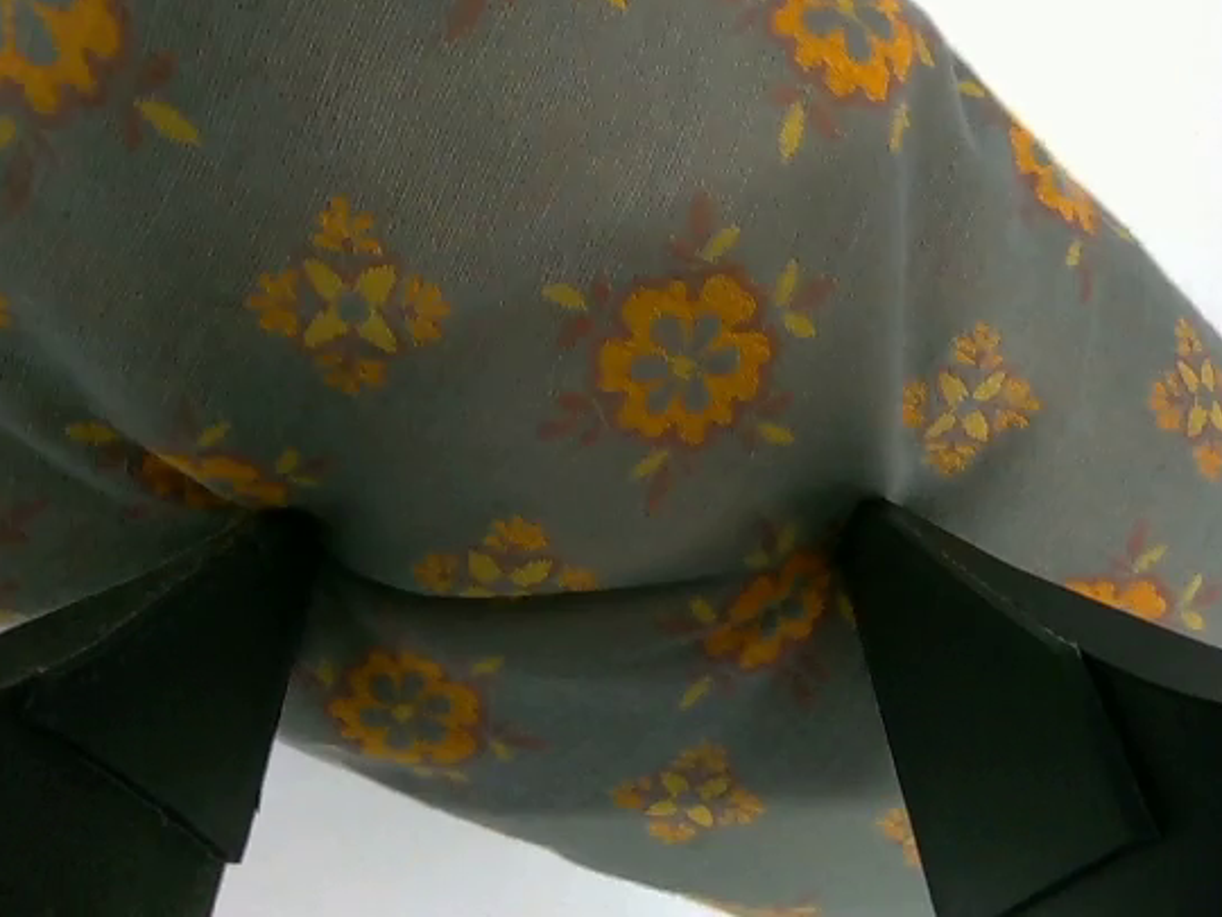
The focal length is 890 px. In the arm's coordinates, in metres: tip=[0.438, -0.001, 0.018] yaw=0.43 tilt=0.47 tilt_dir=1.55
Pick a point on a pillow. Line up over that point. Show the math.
Pillow: pixel (532, 170)
Spot straight below the gripper: (576, 519)
Gap right in the picture ≈ -0.008 m
Gap up in the picture ≈ 0.061 m
Picture right, in the arm's axes = (cos(yaw), sin(yaw)) = (cos(0.43), sin(0.43)) = (0.909, 0.417)
Picture up, in the arm's axes = (-sin(yaw), cos(yaw)) = (-0.417, 0.909)
Move = gap right × picture right + gap up × picture up = -0.008 × (0.909, 0.417) + 0.061 × (-0.417, 0.909) = (-0.033, 0.052) m
Target = tip + move = (0.438, -0.001) + (-0.033, 0.052) = (0.405, 0.051) m
Distance to move = √((-0.033)² + 0.052²) = 0.062 m
Already lined up (within 0.02 m)? 0.062 ≥ 0.02, so no
